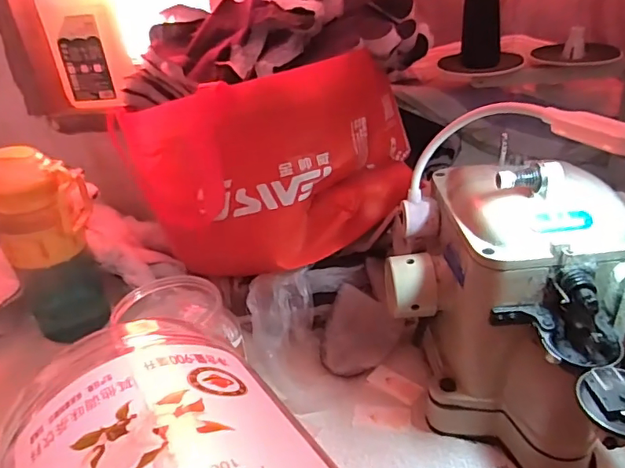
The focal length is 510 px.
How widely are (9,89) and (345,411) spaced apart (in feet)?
2.125

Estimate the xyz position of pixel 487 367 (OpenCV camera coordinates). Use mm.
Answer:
(156, 120, 446)

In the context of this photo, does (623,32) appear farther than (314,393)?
Yes

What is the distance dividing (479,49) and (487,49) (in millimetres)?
13

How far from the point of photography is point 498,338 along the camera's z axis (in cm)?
43.0

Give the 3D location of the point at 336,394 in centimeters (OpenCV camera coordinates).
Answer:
(2.7, 17.1, 53.9)

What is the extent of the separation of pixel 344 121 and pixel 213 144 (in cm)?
13.7

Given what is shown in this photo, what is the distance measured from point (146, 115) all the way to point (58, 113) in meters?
0.321

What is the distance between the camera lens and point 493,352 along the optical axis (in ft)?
1.436

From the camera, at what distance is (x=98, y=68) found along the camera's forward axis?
0.775 metres

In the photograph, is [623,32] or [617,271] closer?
[617,271]

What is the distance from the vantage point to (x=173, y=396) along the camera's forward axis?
0.137 metres

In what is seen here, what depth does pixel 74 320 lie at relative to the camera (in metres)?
0.659

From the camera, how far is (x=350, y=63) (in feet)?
1.655

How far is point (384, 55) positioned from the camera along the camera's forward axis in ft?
1.779

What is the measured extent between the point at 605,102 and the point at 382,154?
0.391 meters

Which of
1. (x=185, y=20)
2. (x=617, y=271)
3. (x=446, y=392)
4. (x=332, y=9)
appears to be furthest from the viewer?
(x=185, y=20)

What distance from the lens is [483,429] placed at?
0.477m

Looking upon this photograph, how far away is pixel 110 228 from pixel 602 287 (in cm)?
60.0

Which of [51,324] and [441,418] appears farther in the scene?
[51,324]

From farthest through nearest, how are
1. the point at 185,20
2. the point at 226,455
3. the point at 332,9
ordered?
the point at 185,20
the point at 332,9
the point at 226,455

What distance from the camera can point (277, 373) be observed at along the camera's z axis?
530 millimetres

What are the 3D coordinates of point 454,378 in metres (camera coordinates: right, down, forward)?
(0.136, 0.138, 0.478)
